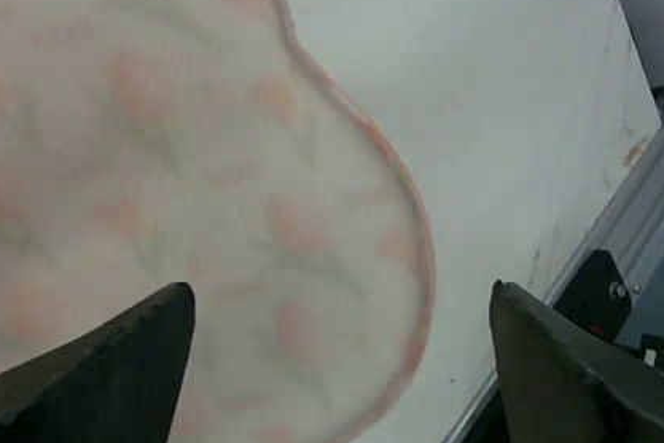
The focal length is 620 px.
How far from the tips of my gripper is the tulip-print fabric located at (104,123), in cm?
16.3 cm
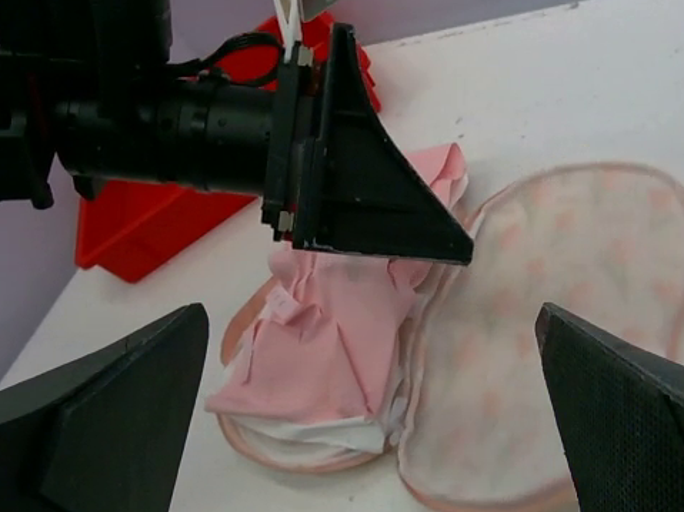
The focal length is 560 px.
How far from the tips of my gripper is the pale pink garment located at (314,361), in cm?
31.2 cm
